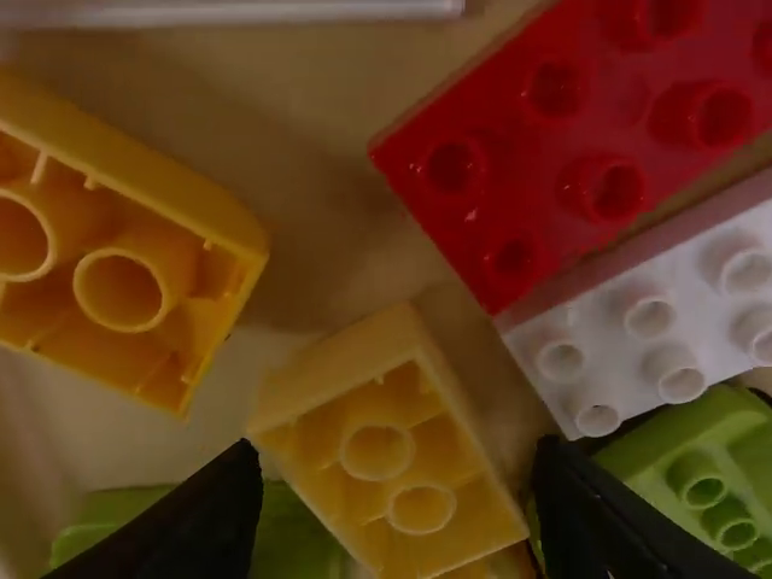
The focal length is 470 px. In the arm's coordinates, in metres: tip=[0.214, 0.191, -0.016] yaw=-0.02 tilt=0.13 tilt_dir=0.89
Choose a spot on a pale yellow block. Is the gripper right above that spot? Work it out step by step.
Pale yellow block: at (415, 477)
Going straight down, the gripper lands at: (398, 464)
Offset right in the picture ~ 0.003 m
Offset up in the picture ~ 0.002 m
Picture right, in the arm's axes = (cos(yaw), sin(yaw)) = (cos(-0.02), sin(-0.02)) = (1.000, -0.020)
Picture up, in the arm's axes = (-sin(yaw), cos(yaw)) = (0.020, 1.000)
Move = offset right * picture right + offset up * picture up = 0.003 * (1.000, -0.020) + 0.002 * (0.020, 1.000) = (0.003, 0.002) m
Goal = tip + move = (0.214, 0.191) + (0.003, 0.002) = (0.217, 0.193) m
Length of the move = sqrt(0.003**2 + 0.002**2) = 0.004 m
Lined up (within 0.02 m)? 0.004 < 0.02, so yes
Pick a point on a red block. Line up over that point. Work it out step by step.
Red block: at (531, 158)
Going straight down, the gripper lands at: (398, 464)
Offset right in the picture ~ 0.020 m
Offset up in the picture ~ 0.059 m
Picture right, in the arm's axes = (cos(yaw), sin(yaw)) = (cos(-0.02), sin(-0.02)) = (1.000, -0.020)
Picture up, in the arm's axes = (-sin(yaw), cos(yaw)) = (0.020, 1.000)
Move = offset right * picture right + offset up * picture up = 0.020 * (1.000, -0.020) + 0.059 * (0.020, 1.000) = (0.021, 0.059) m
Goal = tip + move = (0.214, 0.191) + (0.021, 0.059) = (0.235, 0.250) m
Length of the move = sqrt(0.021**2 + 0.059**2) = 0.063 m
Lined up before moving (within 0.02 m)? 0.063 >= 0.02, so no
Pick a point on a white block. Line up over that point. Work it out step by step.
White block: at (651, 315)
Going straight down, the gripper lands at: (398, 464)
Offset right in the picture ~ 0.046 m
Offset up in the picture ~ 0.031 m
Picture right, in the arm's axes = (cos(yaw), sin(yaw)) = (cos(-0.02), sin(-0.02)) = (1.000, -0.020)
Picture up, in the arm's axes = (-sin(yaw), cos(yaw)) = (0.020, 1.000)
Move = offset right * picture right + offset up * picture up = 0.046 * (1.000, -0.020) + 0.031 * (0.020, 1.000) = (0.047, 0.030) m
Goal = tip + move = (0.214, 0.191) + (0.047, 0.030) = (0.261, 0.221) m
Length of the move = sqrt(0.047**2 + 0.030**2) = 0.056 m
Lined up before moving (within 0.02 m)? 0.056 >= 0.02, so no
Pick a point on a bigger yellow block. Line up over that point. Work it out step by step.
Bigger yellow block: at (122, 261)
Going straight down, the gripper lands at: (398, 464)
Offset right in the picture ~ -0.043 m
Offset up in the picture ~ 0.045 m
Picture right, in the arm's axes = (cos(yaw), sin(yaw)) = (cos(-0.02), sin(-0.02)) = (1.000, -0.020)
Picture up, in the arm's axes = (-sin(yaw), cos(yaw)) = (0.020, 1.000)
Move = offset right * picture right + offset up * picture up = -0.043 * (1.000, -0.020) + 0.045 * (0.020, 1.000) = (-0.042, 0.046) m
Goal = tip + move = (0.214, 0.191) + (-0.042, 0.046) = (0.172, 0.237) m
Length of the move = sqrt((-0.042)**2 + 0.046**2) = 0.062 m
Lined up before moving (within 0.02 m)? 0.062 >= 0.02, so no
